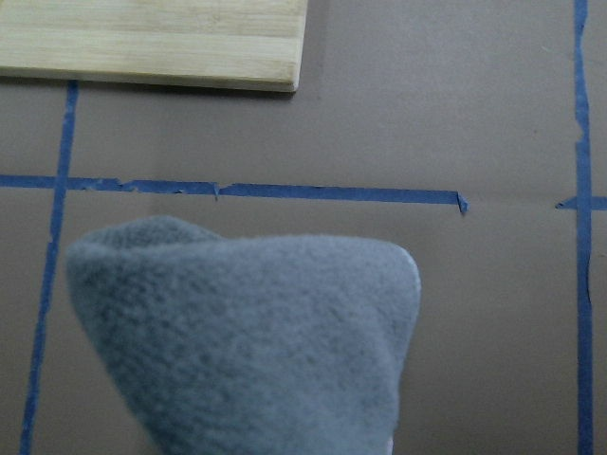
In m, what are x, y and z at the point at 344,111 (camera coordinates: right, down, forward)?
(0.031, -0.089, 0.338)

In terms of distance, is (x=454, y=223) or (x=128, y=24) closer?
(x=454, y=223)

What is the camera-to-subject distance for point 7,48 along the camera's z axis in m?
0.351

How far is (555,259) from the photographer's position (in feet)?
1.027

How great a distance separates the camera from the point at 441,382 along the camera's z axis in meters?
0.309

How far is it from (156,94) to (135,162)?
0.058 m

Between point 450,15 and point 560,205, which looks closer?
point 560,205

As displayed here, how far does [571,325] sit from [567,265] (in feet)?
0.137

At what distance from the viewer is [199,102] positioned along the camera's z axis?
1.145 ft

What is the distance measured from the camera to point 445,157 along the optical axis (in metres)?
0.328

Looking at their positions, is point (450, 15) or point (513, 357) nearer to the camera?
point (513, 357)

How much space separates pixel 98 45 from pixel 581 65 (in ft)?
1.220

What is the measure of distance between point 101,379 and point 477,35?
388 mm

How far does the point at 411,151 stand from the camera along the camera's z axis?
1.084 feet

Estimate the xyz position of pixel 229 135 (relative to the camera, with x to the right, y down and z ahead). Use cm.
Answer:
(-5.9, -7.1, 34.3)

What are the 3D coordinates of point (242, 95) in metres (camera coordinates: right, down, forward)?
(-0.049, -0.103, 0.347)

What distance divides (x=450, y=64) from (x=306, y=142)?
0.126m

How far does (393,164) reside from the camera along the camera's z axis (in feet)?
1.084

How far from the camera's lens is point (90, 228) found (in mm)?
343

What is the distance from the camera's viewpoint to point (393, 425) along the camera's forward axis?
166 millimetres

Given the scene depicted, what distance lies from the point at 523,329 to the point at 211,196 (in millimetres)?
247
